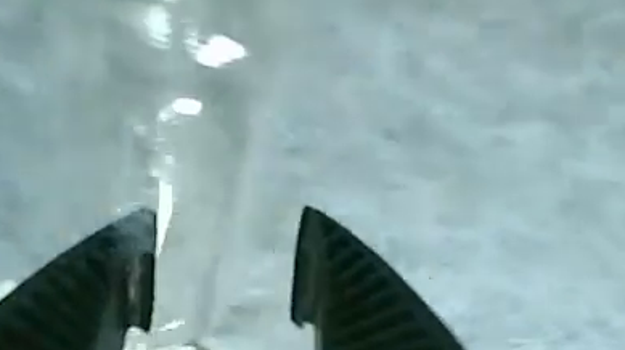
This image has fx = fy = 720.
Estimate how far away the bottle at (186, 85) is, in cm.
15.6
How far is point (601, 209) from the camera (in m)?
0.154
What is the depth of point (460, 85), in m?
0.138
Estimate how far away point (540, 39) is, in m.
0.127
